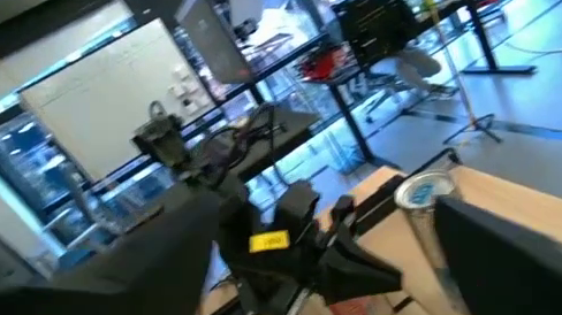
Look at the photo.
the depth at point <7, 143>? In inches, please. Approximately 127.5 in.
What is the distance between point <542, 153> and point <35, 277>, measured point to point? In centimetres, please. 345.8 cm or so.
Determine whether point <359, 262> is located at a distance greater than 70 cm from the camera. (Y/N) N
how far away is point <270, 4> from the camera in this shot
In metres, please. Point <270, 4> sits about 3.425 m away.
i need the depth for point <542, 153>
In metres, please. It's roughly 1.943 m from the lens.
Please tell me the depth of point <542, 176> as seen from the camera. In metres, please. Close to 1.804 m.
